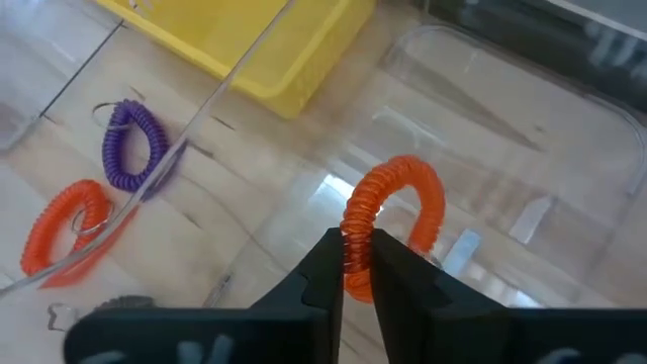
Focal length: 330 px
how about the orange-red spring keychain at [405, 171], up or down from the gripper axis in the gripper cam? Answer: Up
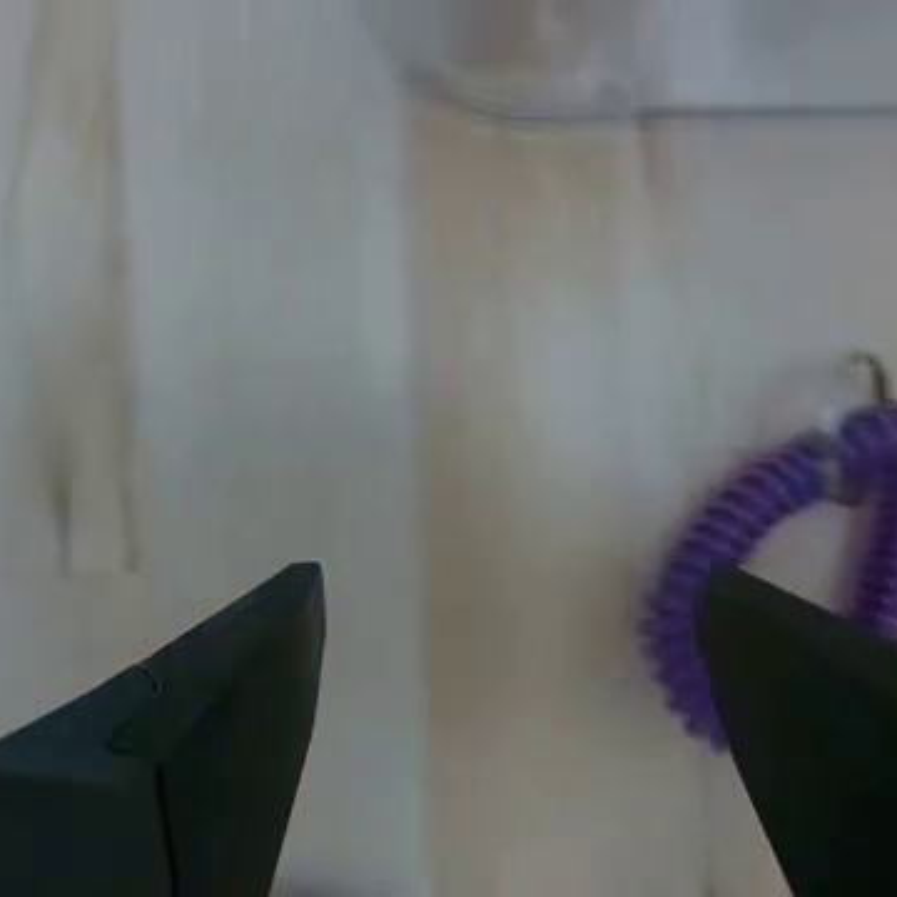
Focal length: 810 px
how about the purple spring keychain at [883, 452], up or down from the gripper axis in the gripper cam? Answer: Up
